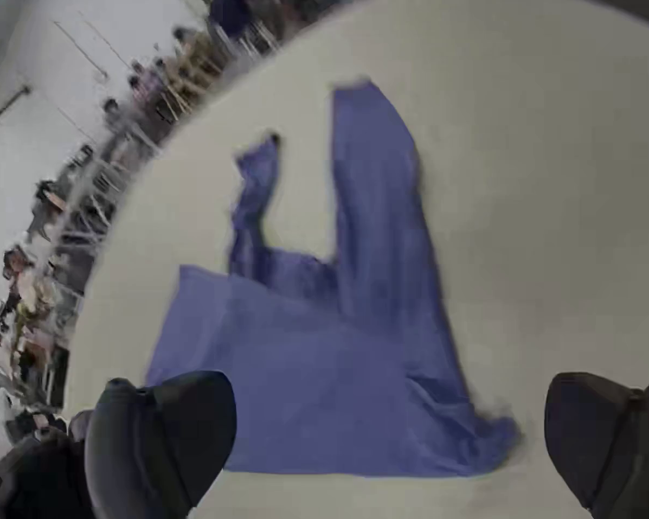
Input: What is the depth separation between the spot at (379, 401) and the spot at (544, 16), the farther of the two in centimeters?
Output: 8.4 cm
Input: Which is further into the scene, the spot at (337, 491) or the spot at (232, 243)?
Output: the spot at (232, 243)
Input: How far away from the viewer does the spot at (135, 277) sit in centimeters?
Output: 79.2 cm
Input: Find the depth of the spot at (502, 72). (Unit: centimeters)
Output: 35.1 cm
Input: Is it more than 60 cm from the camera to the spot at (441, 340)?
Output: no
